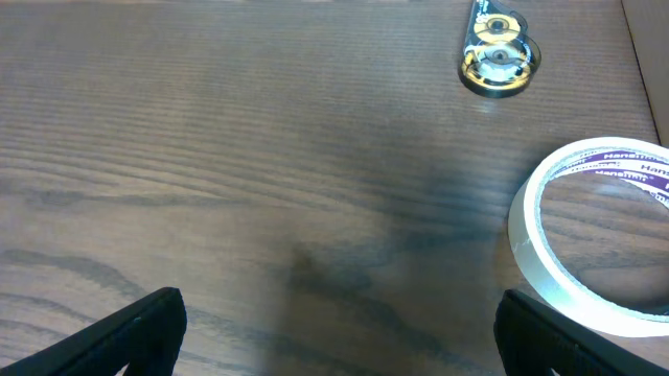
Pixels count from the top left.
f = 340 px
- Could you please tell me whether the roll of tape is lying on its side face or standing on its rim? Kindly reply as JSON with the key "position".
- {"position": "lying on its side face"}
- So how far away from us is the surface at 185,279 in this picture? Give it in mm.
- 189 mm
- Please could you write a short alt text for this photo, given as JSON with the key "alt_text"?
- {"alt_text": "A white roll of tape and a small clear and yellow device on a brown wood-grain surface, with two dark gripper tips in the foreground."}
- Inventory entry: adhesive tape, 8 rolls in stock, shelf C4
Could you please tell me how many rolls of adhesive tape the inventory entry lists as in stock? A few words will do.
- 8 rolls
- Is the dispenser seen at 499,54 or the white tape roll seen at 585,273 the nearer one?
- The white tape roll
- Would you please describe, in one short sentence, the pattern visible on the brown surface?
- The brown surface has a streaky wood-grain pattern with darker lines.
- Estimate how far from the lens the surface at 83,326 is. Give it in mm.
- 185 mm
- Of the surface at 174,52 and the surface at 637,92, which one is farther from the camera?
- The surface at 174,52
